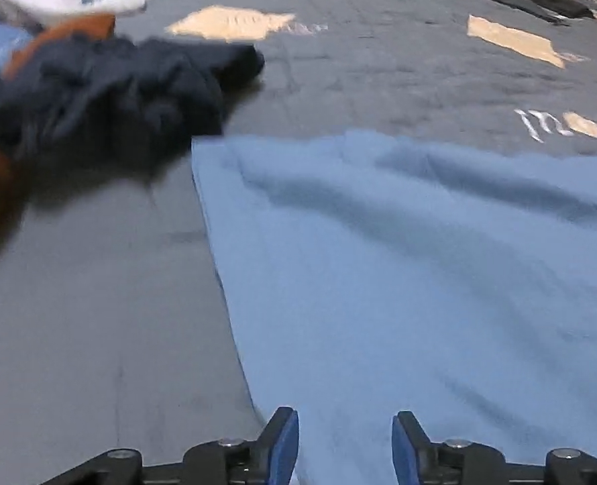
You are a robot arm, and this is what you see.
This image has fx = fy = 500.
[request] Work out which of the grey quilt at x=63, y=339 and the point at x=211, y=134 is closer to the camera.
[reply] The grey quilt at x=63, y=339
[request] Estimate the camera's range to the point at x=159, y=447. Give it in meters.
[reply] 0.245 m
[request] Distance, the grey quilt at x=63, y=339 to the point at x=148, y=382? Give it in meters.
[reply] 0.072 m
[request] Distance to the point at x=498, y=364 exceeds distance to the point at x=46, y=445 by how much? Give it in meters.
[reply] 0.039 m
[request] Work out how far the point at x=454, y=224 is from the camera's viewpoint. Give it in meters.
[reply] 0.364 m
